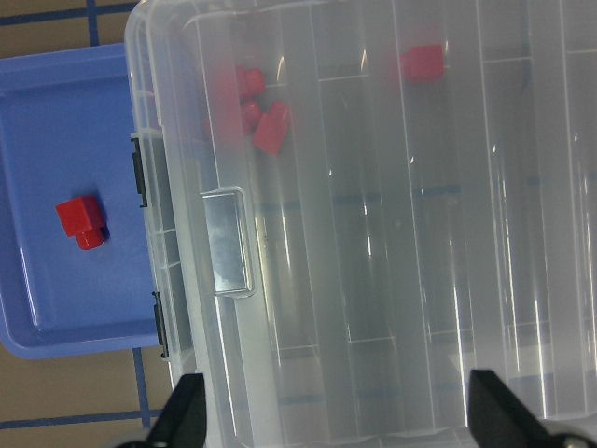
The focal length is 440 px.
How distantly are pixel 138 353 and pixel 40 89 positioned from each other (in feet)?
1.03

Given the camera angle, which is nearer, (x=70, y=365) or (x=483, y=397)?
(x=483, y=397)

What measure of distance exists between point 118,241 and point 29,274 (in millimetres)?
113

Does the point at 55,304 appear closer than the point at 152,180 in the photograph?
No

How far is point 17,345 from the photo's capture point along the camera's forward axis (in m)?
0.48

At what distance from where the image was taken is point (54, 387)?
51.6cm

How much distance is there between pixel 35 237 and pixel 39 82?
17.3 cm

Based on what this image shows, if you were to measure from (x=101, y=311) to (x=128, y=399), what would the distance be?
0.364 ft

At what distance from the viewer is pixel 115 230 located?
499mm

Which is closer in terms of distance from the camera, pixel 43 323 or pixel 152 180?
pixel 152 180

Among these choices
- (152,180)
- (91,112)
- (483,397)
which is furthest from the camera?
(91,112)

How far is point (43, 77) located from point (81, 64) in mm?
46

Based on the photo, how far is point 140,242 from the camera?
0.50 metres

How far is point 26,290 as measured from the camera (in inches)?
19.83

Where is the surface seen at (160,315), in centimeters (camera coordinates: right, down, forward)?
(-10.3, 6.5, 30.9)

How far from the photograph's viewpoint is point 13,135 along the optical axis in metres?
0.48

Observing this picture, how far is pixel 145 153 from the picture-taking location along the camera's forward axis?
11.63 inches

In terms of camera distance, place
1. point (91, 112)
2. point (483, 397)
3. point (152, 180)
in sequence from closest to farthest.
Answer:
point (483, 397)
point (152, 180)
point (91, 112)

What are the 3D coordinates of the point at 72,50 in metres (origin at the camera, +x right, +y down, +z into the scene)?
(-0.246, -0.182, 0.459)

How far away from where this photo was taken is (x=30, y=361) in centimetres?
51.1

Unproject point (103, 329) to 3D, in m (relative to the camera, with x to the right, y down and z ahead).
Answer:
(-0.234, 0.123, 0.503)

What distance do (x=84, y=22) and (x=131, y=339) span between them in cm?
34.7

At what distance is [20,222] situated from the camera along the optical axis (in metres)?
0.50
